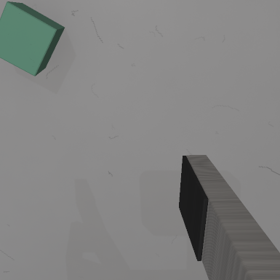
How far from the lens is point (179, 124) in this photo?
0.210 meters

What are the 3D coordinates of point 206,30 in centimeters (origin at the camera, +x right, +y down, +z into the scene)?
(4.0, -6.7, 18.7)

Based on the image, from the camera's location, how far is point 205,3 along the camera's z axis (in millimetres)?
181

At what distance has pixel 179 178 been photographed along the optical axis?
227 mm

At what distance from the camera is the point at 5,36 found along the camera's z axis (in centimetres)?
15.2

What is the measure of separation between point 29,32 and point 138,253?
0.189 metres

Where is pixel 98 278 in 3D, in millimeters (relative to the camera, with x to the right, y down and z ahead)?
(-36, 117, 260)

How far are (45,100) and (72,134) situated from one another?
3.0 centimetres

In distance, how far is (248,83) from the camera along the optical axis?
20.2 centimetres

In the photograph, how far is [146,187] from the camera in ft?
0.748

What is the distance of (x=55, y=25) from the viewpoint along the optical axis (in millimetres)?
164

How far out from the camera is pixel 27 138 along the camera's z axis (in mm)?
205

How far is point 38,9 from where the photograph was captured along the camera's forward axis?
173mm

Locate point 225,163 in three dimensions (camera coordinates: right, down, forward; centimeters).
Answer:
(6.1, 1.7, 22.5)
